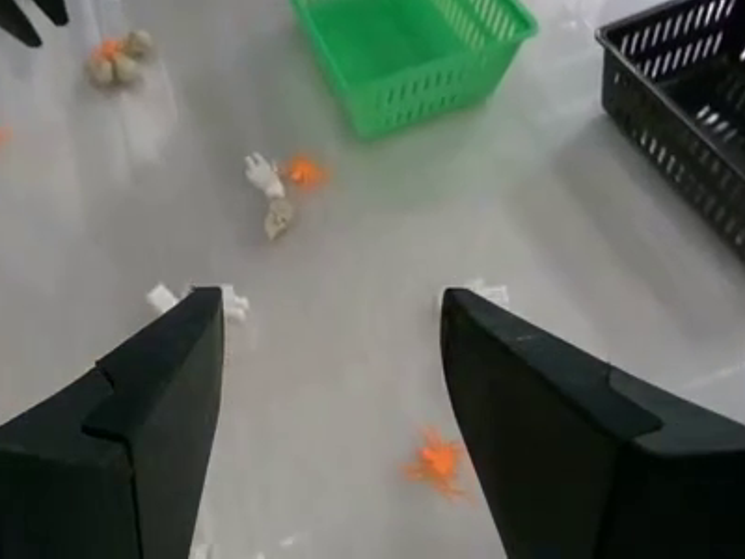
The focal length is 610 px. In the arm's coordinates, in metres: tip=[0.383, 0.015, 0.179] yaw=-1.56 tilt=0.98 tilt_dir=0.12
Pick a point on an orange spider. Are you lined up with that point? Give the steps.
Orange spider: at (434, 466)
Where the gripper would land if lowered straight down: (384, 506)
Error right in the image ≈ 0.023 m
Error up in the image ≈ 0.015 m
Image right, in the arm's axes = (cos(yaw), sin(yaw)) = (cos(-1.56), sin(-1.56)) = (0.011, -1.000)
Image up, in the arm's axes = (-sin(yaw), cos(yaw)) = (1.000, 0.011)
Move = error right × image right + error up × image up = 0.023 × (0.011, -1.000) + 0.015 × (1.000, 0.011) = (0.015, -0.023) m
Goal = tip + move = (0.383, 0.015) + (0.015, -0.023) = (0.398, -0.008) m
Length of the move = √(0.015² + (-0.023)²) = 0.027 m
Lined up (within 0.02 m)? 0.027 ≥ 0.02, so no
